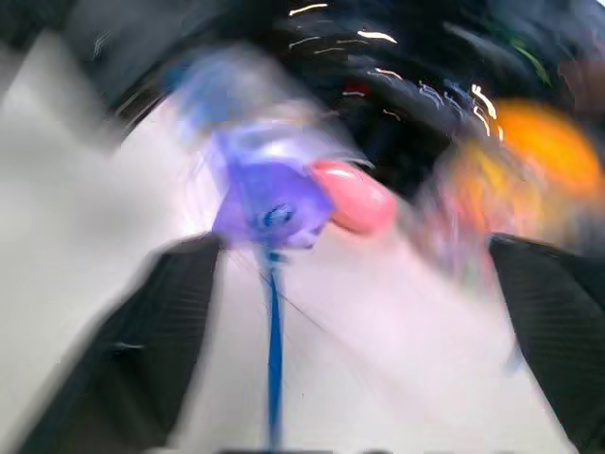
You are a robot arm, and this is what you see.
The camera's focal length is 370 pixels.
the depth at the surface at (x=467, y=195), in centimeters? around 44.5 centimeters
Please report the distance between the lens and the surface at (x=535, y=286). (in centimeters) around 8.1 centimeters
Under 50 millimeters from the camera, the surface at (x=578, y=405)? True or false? false
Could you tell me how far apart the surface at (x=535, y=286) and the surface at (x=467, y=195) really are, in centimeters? around 39.8 centimeters
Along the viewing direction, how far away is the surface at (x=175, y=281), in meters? around 0.073 meters
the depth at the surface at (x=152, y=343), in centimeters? around 6.5 centimeters
